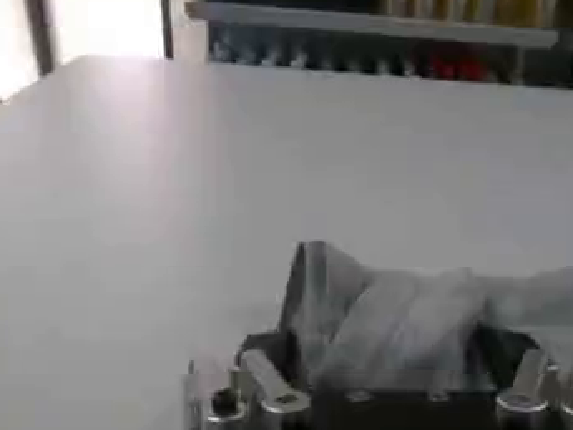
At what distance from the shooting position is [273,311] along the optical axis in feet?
0.848

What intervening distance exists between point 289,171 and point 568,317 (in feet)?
0.697

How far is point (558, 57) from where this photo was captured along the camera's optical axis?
126.9 cm

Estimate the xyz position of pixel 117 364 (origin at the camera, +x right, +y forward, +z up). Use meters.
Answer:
(-0.067, 0.229, -0.060)

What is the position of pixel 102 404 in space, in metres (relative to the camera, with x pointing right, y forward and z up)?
(-0.067, 0.212, -0.070)

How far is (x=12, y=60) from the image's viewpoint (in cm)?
208.8

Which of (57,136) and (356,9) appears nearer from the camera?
(57,136)

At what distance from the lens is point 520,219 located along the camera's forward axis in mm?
334

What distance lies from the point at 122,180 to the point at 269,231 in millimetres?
114

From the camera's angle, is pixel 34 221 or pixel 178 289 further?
pixel 34 221

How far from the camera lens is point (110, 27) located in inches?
77.23

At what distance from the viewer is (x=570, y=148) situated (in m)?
0.443

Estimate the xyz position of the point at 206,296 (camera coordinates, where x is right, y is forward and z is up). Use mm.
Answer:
(-37, 267, -39)

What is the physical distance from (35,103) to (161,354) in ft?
1.109

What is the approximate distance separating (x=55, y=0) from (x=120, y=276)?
195.5 centimetres

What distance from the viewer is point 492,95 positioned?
564 millimetres

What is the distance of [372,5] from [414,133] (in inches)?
37.35

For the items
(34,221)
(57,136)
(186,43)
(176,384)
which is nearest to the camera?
(176,384)

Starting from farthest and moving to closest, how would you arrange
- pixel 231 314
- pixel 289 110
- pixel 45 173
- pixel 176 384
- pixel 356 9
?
pixel 356 9
pixel 289 110
pixel 45 173
pixel 231 314
pixel 176 384

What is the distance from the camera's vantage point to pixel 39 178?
37.0cm

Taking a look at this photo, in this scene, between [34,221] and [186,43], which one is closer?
[34,221]

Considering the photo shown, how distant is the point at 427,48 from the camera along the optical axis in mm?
1460

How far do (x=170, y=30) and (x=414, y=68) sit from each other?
61.2 centimetres
